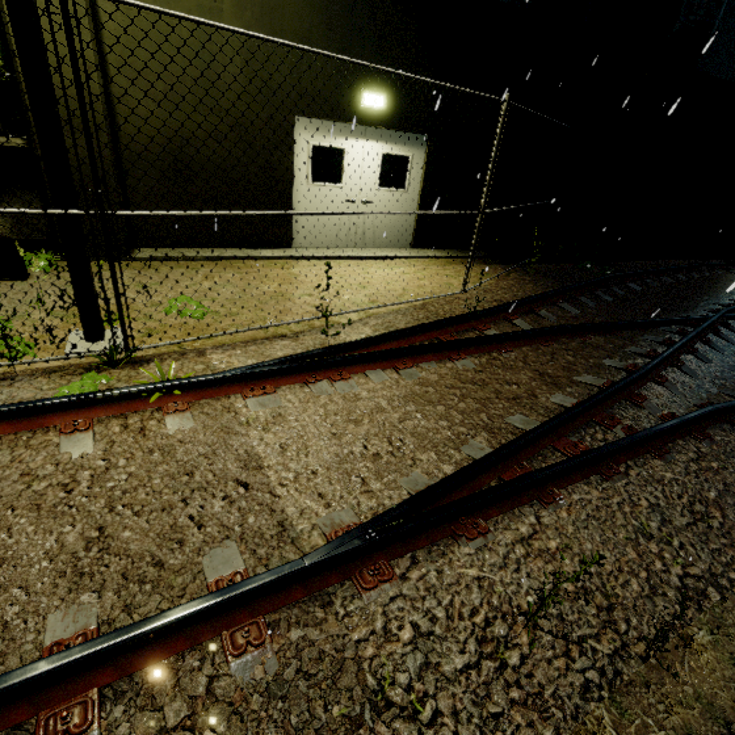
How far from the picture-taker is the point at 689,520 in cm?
321

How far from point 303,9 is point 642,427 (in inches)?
325

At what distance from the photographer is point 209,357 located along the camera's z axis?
461 centimetres

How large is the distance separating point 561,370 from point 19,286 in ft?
24.1

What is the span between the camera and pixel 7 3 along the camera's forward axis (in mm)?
3287

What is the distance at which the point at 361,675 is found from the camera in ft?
6.75

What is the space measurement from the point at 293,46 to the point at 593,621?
5.36m

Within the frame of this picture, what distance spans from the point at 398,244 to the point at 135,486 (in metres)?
8.49

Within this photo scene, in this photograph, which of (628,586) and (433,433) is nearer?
(628,586)

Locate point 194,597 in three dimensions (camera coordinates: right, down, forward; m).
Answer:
(-0.92, 1.23, 2.28)

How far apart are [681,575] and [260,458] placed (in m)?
3.08

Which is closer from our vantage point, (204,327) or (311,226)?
(204,327)

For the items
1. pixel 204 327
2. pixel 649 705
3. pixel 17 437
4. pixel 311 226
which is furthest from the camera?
pixel 311 226

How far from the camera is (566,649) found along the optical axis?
2302 mm

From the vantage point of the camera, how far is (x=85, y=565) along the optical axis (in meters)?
2.39

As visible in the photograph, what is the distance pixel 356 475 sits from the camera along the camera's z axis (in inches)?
126

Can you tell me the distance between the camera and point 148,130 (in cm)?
707

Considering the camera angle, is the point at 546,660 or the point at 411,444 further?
the point at 411,444

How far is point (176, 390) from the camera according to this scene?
3.69m

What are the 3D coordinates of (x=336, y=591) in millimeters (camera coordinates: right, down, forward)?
(-170, 1249, 2367)

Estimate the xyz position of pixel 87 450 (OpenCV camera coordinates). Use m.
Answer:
(-2.04, 0.61, 3.14)

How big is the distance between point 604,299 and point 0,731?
29.2ft

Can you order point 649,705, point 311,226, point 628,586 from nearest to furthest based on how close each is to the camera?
point 649,705
point 628,586
point 311,226
